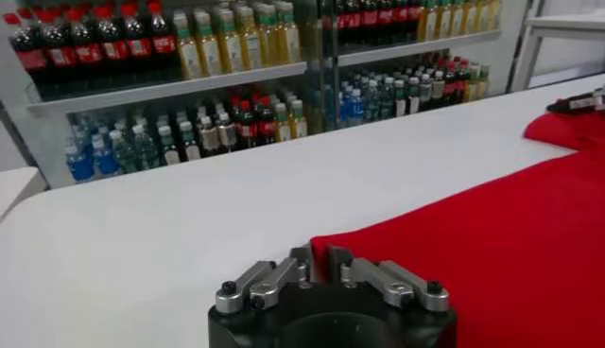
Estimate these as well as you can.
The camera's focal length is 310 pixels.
The camera is separated from the spot at pixel [400, 74] by 1471 mm.
The z-distance from the camera to the spot at pixel [71, 123] is 1236 mm.
The segment joining the spot at pixel [400, 74] and the spot at pixel [53, 317] has a length of 1527 mm.
The spot at pixel [53, 317] lies at roughly 214 mm from the camera.
The distance between the lens and the spot at pixel [174, 29] is 1004 mm.
The camera sees the spot at pixel [442, 209] at a depth of 277 mm.
From the look of it, the spot at pixel [204, 331] is 200 mm from the camera.
In this image, the depth of the spot at pixel [245, 117] is roughly 1182 mm.
